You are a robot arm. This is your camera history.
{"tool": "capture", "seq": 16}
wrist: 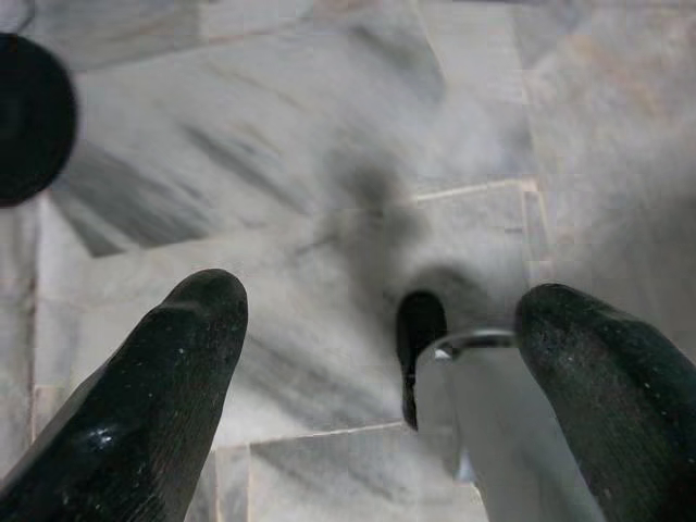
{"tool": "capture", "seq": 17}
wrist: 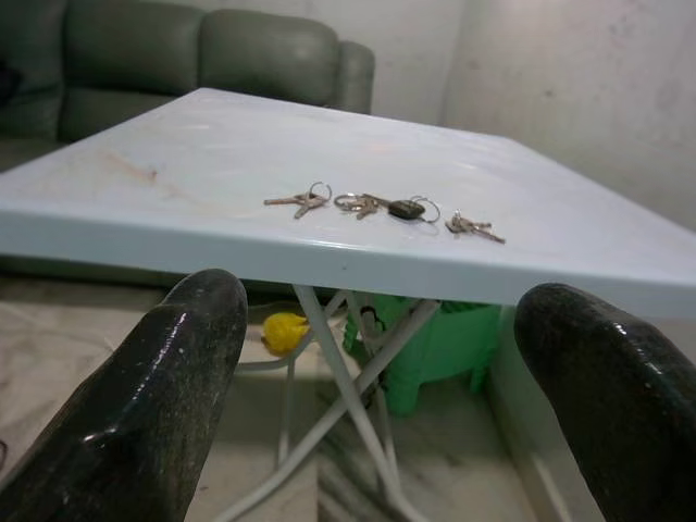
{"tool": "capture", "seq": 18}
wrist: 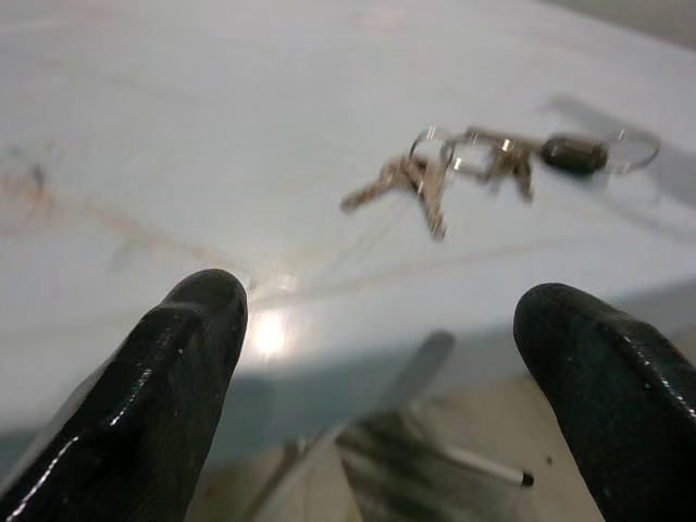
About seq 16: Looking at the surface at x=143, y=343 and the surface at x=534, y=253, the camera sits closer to the surface at x=143, y=343.
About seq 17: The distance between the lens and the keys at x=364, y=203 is 47.1 cm.
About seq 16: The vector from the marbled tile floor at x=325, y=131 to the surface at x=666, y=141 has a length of 50.8 cm.
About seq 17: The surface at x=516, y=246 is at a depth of 43.6 cm.
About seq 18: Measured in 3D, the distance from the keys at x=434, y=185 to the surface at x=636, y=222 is 9.3 cm.
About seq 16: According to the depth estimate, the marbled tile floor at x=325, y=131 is 68.0 cm from the camera.
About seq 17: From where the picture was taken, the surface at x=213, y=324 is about 7.9 cm away.
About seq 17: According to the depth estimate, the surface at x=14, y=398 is 106.6 cm from the camera.
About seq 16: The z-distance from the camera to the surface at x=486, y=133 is 66.0 cm.
